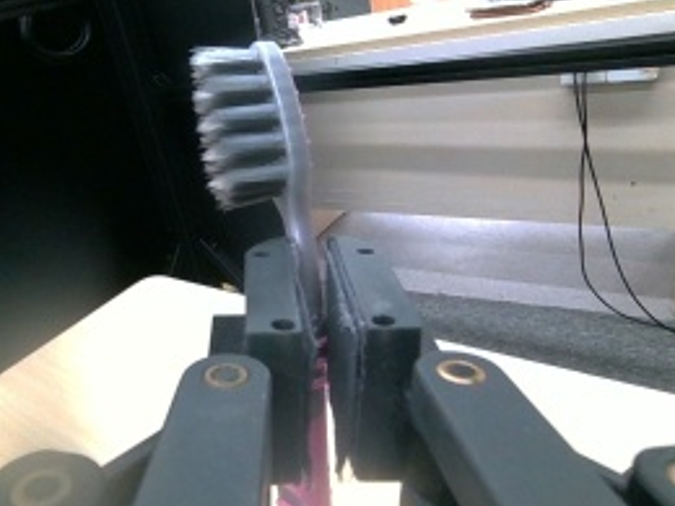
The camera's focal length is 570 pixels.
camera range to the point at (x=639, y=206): 4.5 ft
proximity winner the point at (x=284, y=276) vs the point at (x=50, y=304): the point at (x=284, y=276)
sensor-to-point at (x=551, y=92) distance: 4.4 ft
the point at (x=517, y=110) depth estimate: 4.6 ft
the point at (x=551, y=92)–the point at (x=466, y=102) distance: 0.6 ft
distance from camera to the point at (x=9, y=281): 4.2 ft
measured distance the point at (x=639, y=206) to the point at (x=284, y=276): 4.8 ft
